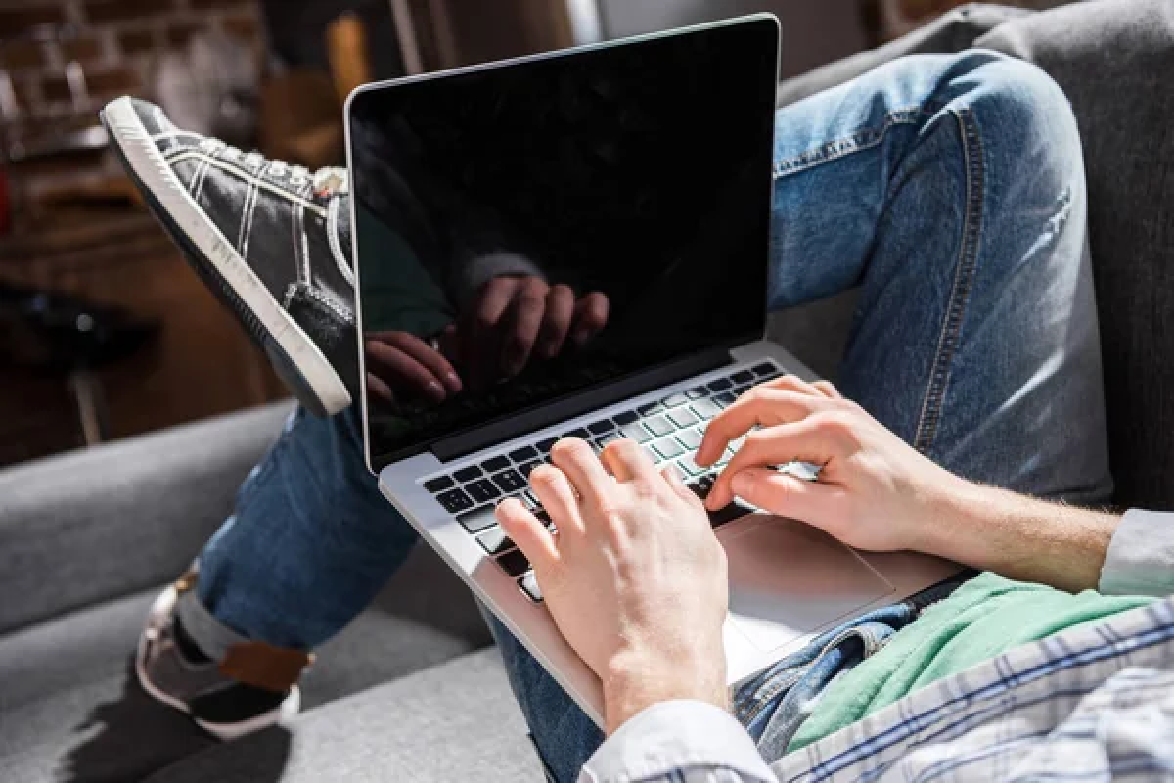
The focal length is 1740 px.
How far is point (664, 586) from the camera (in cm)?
96.0
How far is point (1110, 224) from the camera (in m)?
1.234
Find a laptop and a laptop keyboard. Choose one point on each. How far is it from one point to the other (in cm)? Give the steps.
Laptop: at (582, 310), depth: about 114.7 cm
Laptop keyboard: at (640, 425), depth: about 116.0 cm
Offset in the image plane: about 8.6 cm
Depth offset = 116.0 - 114.7 = 1.3 cm
Straight-line distance = sqrt(offset in the image plane^2 + depth offset^2) = sqrt(8.6^2 + 1.3^2) = 8.7 cm
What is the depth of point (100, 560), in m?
1.437
